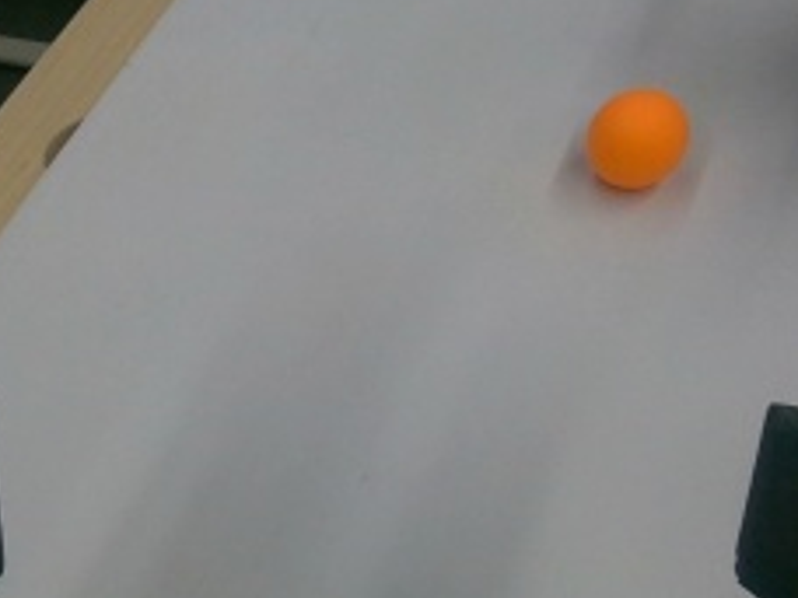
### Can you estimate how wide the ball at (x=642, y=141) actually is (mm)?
approximately 39 mm

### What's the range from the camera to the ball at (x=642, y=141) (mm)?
approximately 306 mm

